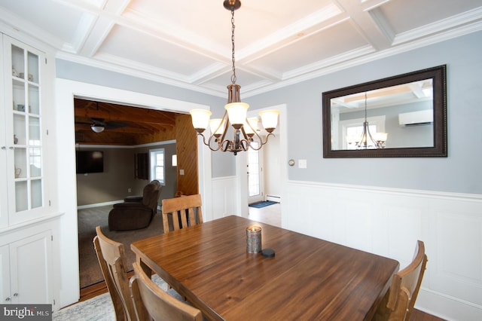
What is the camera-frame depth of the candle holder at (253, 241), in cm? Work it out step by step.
Opposite edges: (254, 225), (254, 254)
Actual span parallel to the image plane ≈ 20.0 cm
Span in the image = 254 − 225 = 29 px
Focal length ≈ 210 px
Depth = focal length × actual span / span in the image = 210 × 20.0 / 29 = 144.8 cm
